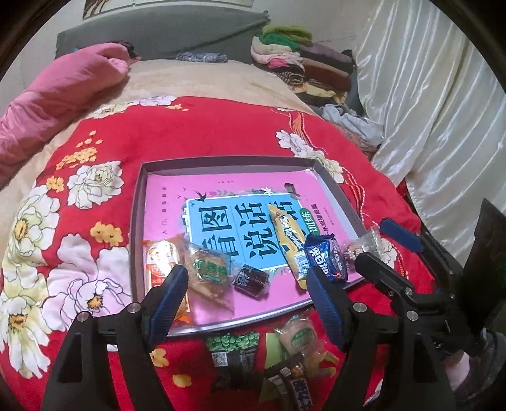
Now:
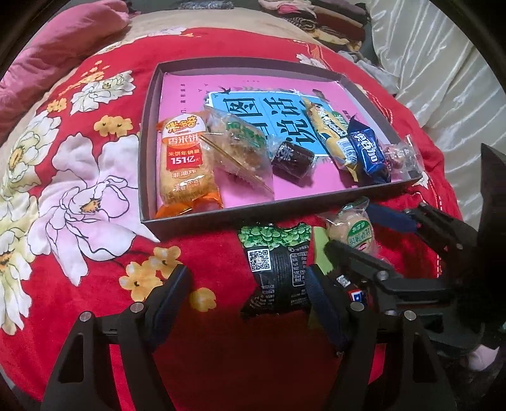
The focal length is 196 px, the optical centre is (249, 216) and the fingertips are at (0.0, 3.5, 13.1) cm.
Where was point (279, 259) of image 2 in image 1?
[233, 359]
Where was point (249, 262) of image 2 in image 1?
[212, 360]
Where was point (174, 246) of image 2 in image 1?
[160, 348]
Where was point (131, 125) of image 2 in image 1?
[121, 236]
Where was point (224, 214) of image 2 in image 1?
[194, 332]
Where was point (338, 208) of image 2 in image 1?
[287, 317]
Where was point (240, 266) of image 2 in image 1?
[207, 361]
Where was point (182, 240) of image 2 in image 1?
[165, 344]
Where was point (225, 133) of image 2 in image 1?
[192, 270]
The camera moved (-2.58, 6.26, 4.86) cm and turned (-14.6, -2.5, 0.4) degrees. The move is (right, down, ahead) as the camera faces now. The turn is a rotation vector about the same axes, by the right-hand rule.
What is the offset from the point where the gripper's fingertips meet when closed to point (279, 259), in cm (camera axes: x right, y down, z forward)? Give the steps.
Same point in image 1: (233, 359)
Lens distortion: too large to triangulate
Depth by eye: about 11.6 cm
Right of the camera = (x - centre x) * depth / focal length = (279 - 249) * 11.6 / 196 = 1.8 cm
Down from the camera = (y - centre y) * depth / focal length = (259 - 216) * 11.6 / 196 = 2.5 cm
Offset = (right, down, depth) - fingertips = (1.8, 2.5, 11.6) - (0.0, 3.5, 13.1) = (1.8, -1.0, -1.5) cm
Between the fingers? maybe
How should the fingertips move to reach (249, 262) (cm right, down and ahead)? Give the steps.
Same point in image 1: (212, 360)
Lens distortion: too large to triangulate
Depth by eye: about 12.3 cm
Right of the camera = (x - centre x) * depth / focal length = (249 - 249) * 12.3 / 196 = 0.0 cm
Down from the camera = (y - centre y) * depth / focal length = (262 - 216) * 12.3 / 196 = 2.9 cm
Offset = (right, down, depth) - fingertips = (0.0, 2.9, 12.3) - (0.0, 3.5, 13.1) = (0.0, -0.6, -0.8) cm
Between the fingers? yes
